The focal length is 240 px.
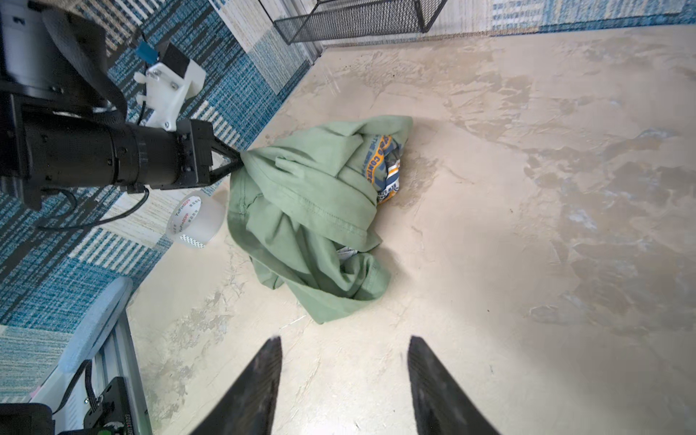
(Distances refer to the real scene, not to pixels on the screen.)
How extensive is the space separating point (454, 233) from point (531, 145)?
12.6 cm

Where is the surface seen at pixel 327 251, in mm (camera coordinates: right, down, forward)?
(-17, 35, 245)

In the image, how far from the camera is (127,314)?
471 mm

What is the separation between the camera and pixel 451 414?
6.1 centimetres

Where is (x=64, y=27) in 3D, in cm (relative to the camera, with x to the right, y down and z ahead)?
(-19.3, -12.1, 16.8)

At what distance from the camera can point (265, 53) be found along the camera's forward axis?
0.600 metres

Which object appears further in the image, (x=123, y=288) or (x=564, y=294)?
(x=123, y=288)

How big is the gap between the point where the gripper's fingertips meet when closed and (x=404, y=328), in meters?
0.169

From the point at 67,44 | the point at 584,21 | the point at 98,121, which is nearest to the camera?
the point at 67,44

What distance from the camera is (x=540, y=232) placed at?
9.00 inches

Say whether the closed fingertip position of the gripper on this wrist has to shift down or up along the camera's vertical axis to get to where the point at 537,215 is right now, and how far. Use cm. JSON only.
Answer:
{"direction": "up", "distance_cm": 4.9}

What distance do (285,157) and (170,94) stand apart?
0.476 feet

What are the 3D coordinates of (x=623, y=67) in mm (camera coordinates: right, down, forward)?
(302, -149, 265)

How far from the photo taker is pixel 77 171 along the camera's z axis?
0.641 feet

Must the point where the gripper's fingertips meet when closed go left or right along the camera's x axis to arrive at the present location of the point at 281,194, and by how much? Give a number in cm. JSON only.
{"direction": "left", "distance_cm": 6.3}

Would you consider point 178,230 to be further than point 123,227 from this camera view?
No

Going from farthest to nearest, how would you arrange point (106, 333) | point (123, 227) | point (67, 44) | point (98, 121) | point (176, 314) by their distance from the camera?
point (123, 227) → point (106, 333) → point (176, 314) → point (98, 121) → point (67, 44)

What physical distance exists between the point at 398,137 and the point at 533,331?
212 millimetres

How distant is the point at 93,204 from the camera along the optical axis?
0.472 m

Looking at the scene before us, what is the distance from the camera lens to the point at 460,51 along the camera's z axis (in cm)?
39.2

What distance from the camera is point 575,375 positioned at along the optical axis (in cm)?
17.8

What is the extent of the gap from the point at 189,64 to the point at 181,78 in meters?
0.023

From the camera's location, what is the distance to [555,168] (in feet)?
0.813

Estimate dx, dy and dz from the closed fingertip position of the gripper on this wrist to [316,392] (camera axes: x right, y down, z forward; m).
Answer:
(-0.028, 0.121, 0.158)

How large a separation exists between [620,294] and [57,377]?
83.9 centimetres

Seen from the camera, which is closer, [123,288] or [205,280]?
[205,280]

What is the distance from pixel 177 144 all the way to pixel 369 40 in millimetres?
453
